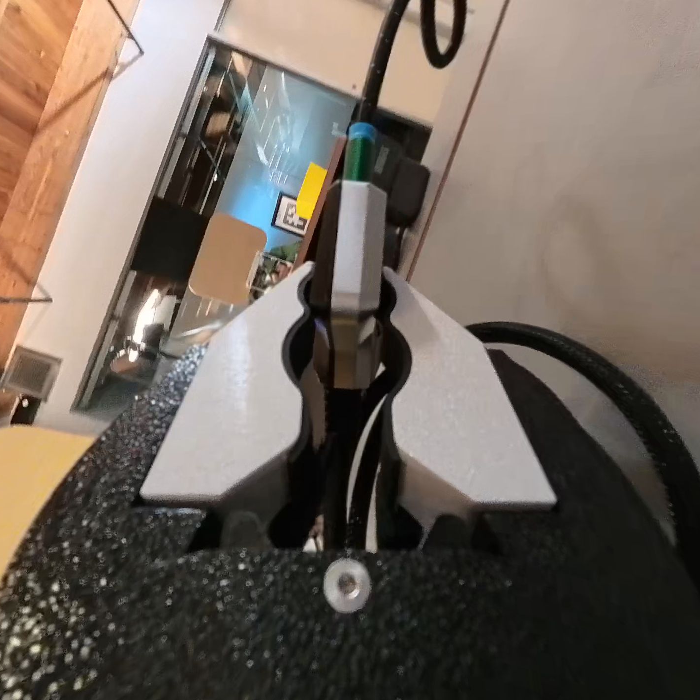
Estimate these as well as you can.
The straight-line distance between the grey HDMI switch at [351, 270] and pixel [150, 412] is 0.057 m.
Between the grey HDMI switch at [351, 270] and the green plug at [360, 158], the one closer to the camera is the grey HDMI switch.
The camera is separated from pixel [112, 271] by 3.563 m.
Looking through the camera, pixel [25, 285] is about 3.402 m away.
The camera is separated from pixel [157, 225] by 1.408 m.
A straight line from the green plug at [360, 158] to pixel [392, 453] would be 0.108 m long.
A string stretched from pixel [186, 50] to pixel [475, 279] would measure 4.473 m.
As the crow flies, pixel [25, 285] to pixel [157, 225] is 2.929 m.
